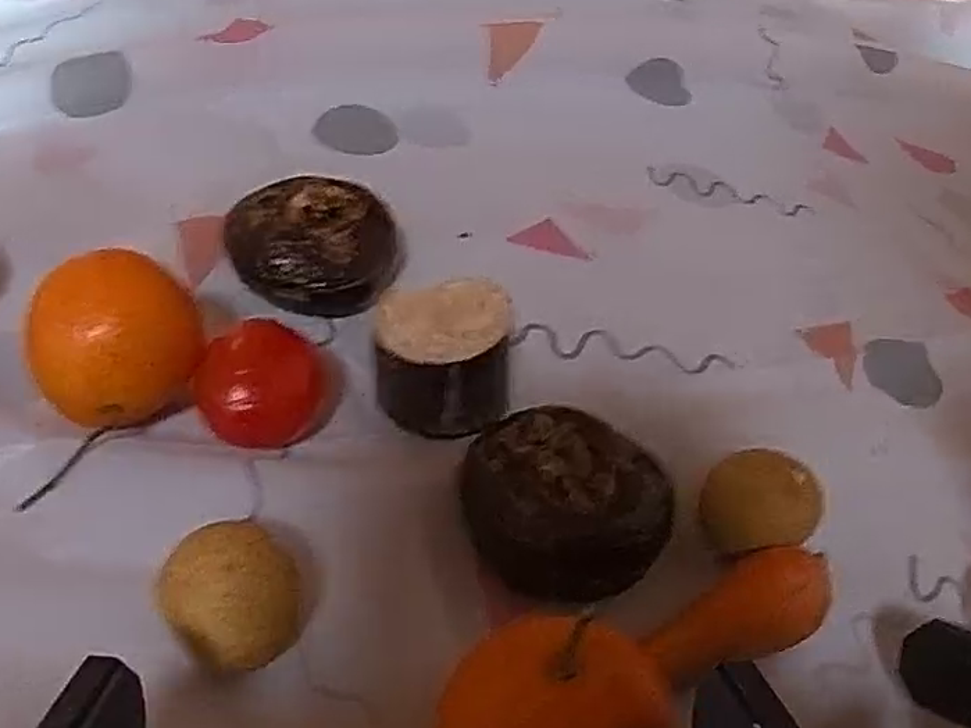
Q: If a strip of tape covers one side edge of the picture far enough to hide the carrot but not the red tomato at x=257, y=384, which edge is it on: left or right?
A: right
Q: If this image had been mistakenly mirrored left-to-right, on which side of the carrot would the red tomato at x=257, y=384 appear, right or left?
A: right
